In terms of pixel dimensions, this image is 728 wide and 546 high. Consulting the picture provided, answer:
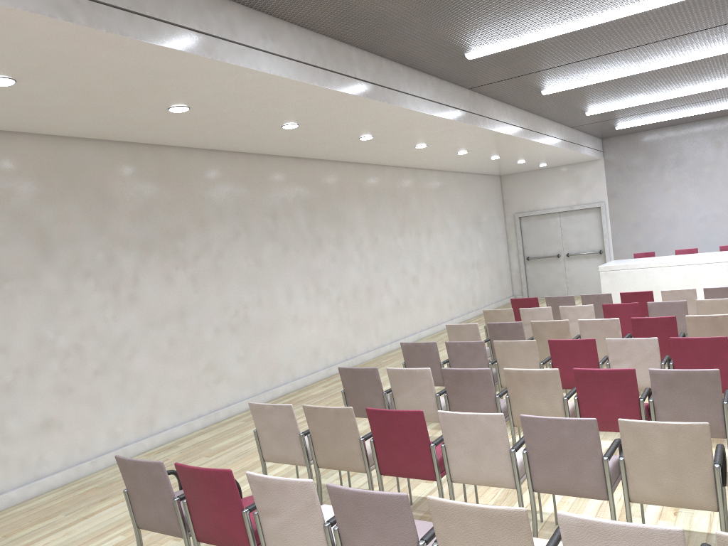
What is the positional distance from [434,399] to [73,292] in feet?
12.7

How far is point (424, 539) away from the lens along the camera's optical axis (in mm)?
2856

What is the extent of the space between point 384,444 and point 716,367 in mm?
3096

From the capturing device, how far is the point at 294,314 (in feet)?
31.3

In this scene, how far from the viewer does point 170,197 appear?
7.72 m

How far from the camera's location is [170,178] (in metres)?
7.75

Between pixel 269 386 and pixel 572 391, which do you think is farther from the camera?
pixel 269 386

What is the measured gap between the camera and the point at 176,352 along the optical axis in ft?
25.0

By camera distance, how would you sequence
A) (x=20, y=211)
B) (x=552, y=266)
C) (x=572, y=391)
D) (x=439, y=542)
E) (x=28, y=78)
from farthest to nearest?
(x=552, y=266) > (x=20, y=211) > (x=572, y=391) > (x=28, y=78) > (x=439, y=542)

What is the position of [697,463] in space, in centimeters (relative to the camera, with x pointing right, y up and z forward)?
(176, -100, 333)

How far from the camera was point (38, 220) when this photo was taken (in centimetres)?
630

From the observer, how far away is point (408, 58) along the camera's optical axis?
6.97m

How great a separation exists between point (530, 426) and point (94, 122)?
4929 millimetres

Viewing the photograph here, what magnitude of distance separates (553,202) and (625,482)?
14.1 meters

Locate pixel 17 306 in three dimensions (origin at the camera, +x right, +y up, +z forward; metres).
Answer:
(-3.33, -0.31, 6.06)

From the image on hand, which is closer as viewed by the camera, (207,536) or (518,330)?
(207,536)

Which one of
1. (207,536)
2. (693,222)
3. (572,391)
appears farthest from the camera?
(693,222)

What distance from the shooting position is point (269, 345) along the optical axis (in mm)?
9021

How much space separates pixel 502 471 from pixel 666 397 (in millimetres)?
1455

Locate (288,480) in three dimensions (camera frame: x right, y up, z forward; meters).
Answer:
(-0.38, -1.03, 3.16)

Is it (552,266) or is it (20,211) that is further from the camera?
(552,266)

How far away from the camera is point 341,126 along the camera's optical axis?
7.76 meters

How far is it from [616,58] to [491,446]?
6107 millimetres
